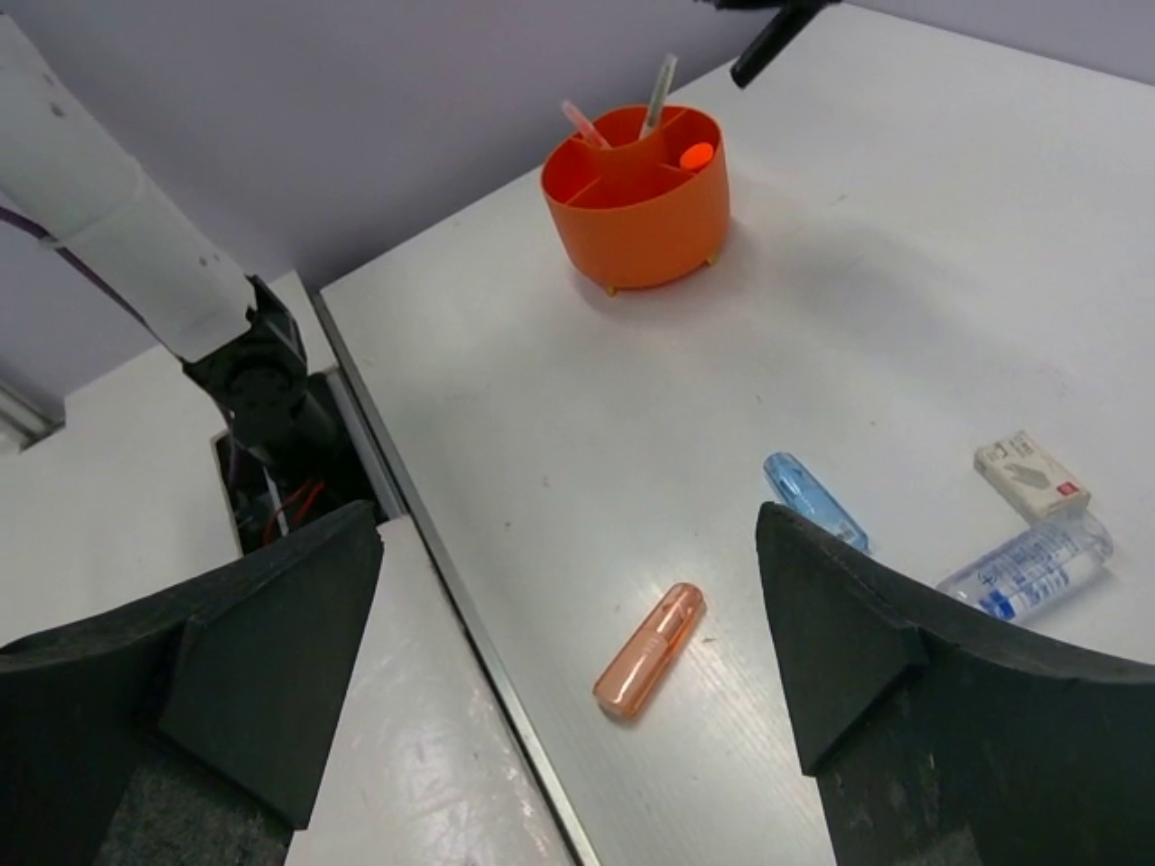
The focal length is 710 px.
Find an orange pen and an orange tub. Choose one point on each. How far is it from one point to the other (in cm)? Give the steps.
Orange pen: pixel (623, 690), depth ≈ 37.9 cm
Orange tub: pixel (639, 221), depth ≈ 52.7 cm
Offset in the image plane ≈ 29.5 cm
Depth offset = 52.7 - 37.9 = 14.8 cm
Total distance = sqrt(offset in the image plane^2 + depth offset^2) = sqrt(29.5^2 + 14.8^2) = 33.0 cm
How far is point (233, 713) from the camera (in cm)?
9.0
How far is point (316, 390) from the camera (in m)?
0.624
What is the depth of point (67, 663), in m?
0.065
